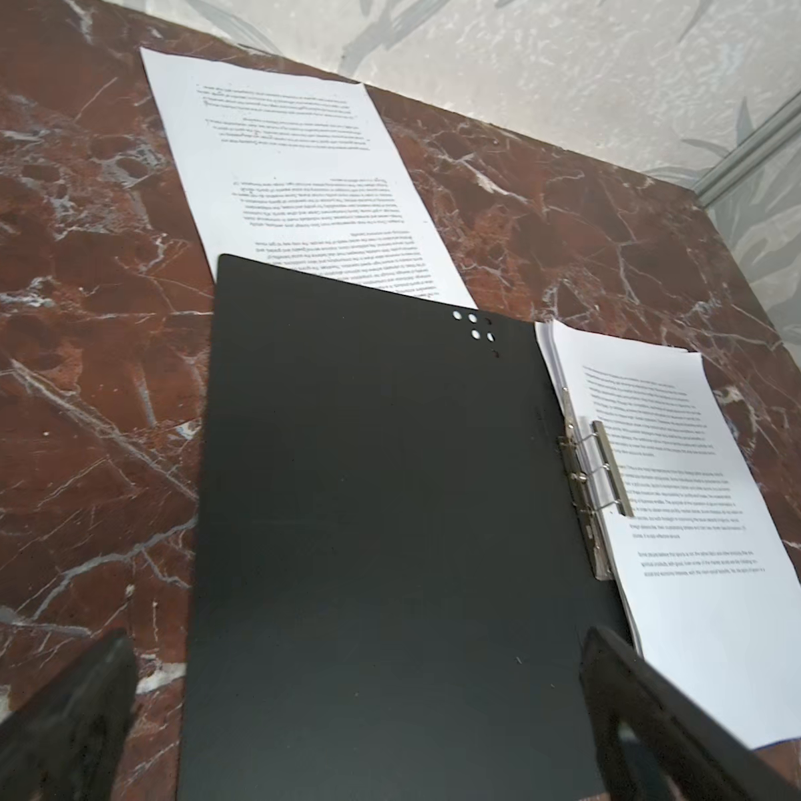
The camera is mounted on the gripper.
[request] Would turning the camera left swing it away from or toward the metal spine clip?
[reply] Away from
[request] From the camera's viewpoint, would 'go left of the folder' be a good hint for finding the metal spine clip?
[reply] No
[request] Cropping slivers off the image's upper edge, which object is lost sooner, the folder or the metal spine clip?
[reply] The metal spine clip
